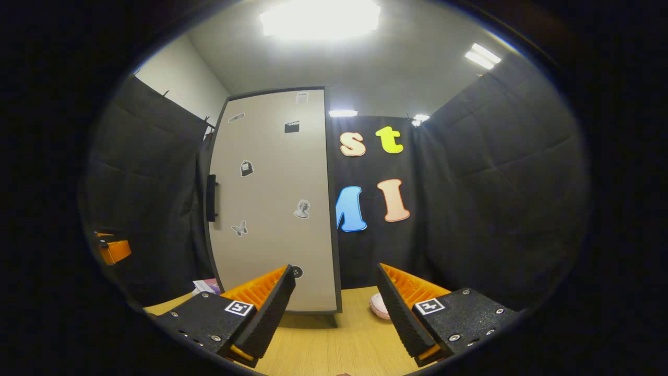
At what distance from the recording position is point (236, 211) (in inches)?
15.43

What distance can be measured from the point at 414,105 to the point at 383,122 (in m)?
1.736

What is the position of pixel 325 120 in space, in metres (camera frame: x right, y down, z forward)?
(-0.029, -0.235, 0.447)

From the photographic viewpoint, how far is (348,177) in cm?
114.4

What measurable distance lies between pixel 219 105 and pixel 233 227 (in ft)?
8.717

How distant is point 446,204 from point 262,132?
0.852 m

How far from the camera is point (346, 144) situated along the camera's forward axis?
3.931 ft

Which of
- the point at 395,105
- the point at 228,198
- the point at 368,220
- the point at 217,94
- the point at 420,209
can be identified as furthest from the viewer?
the point at 395,105

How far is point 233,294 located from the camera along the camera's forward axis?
76 mm

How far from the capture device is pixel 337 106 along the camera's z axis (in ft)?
8.355

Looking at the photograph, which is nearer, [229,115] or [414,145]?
[229,115]

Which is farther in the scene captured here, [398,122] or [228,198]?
[398,122]

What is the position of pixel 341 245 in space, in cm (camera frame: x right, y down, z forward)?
(3.7, 39.0, 101.9)

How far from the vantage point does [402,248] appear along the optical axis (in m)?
0.966

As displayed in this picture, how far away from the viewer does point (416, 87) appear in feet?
6.110

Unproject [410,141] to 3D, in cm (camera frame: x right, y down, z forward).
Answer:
(53.9, -40.4, 105.9)

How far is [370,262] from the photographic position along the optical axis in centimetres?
97.7

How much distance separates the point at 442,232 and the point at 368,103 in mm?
2551

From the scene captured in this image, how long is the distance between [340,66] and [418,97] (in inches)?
54.12

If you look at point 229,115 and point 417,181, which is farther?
point 417,181

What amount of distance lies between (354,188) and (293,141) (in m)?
0.710

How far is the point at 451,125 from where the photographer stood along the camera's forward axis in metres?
0.687

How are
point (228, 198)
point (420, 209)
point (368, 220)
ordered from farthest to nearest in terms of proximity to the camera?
point (368, 220) > point (420, 209) > point (228, 198)
